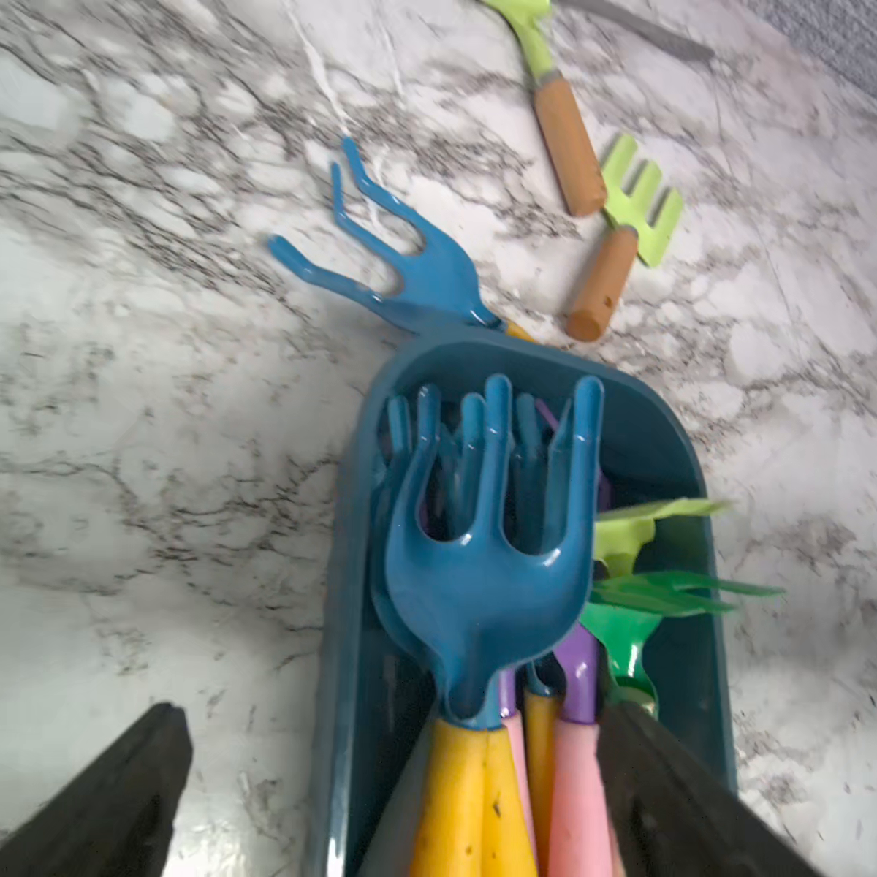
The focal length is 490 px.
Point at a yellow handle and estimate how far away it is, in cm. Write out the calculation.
Location: (455, 783)
Endpoints: (423, 797), (484, 807)
Span in the image = √((484 − 423)² + (807 − 797)²) = 62 px
Physical span ≈ 1.7 cm
Distance = focal length × physical span ÷ span in the image = 490 × 1.7 ÷ 62 = 13.4 cm
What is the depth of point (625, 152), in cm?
34.1
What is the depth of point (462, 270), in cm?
25.2
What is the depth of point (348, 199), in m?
0.247
